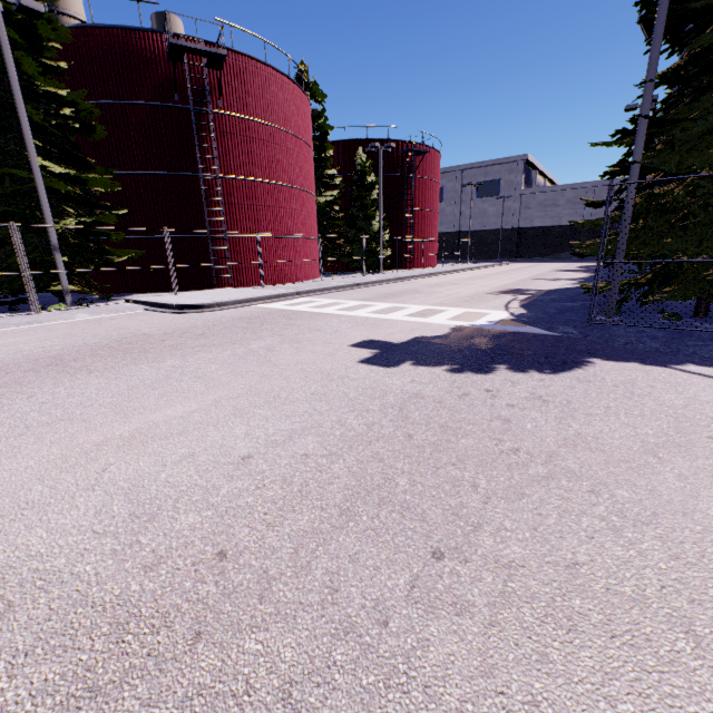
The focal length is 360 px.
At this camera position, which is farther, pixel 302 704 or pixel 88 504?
pixel 88 504

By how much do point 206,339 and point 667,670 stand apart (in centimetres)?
896

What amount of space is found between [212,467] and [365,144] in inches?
1469

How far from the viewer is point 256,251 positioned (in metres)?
21.6

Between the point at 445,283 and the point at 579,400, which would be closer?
the point at 579,400

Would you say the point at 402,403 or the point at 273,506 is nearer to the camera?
the point at 273,506

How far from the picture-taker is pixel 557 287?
17328 mm

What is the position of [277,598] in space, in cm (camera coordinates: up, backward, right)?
(-142, -209, -46)

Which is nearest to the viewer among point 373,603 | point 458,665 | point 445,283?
point 458,665

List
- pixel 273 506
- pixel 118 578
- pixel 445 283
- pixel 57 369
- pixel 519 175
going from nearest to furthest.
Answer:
pixel 118 578, pixel 273 506, pixel 57 369, pixel 445 283, pixel 519 175

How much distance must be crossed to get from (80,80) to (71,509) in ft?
75.3

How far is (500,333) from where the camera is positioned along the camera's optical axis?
27.9ft

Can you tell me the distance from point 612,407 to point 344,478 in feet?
11.7

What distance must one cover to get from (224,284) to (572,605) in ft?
71.1

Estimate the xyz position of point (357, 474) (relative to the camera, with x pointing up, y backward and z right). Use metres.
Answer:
(-1.07, -3.25, 0.01)

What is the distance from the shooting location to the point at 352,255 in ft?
113

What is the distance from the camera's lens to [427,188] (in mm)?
37812

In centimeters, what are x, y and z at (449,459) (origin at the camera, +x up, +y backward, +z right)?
(-99, -344, 90)

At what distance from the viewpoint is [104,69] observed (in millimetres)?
16922

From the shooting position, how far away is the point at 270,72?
20.4m

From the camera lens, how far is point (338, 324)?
1010cm

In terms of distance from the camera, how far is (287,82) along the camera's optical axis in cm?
2170

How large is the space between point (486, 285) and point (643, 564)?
1918 centimetres
